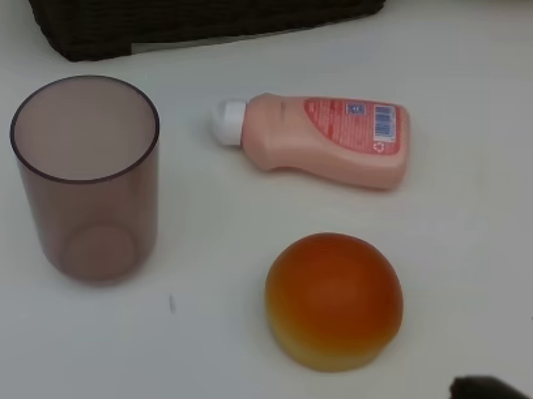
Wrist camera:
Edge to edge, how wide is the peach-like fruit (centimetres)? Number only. 6.6
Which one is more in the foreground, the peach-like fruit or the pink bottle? peach-like fruit
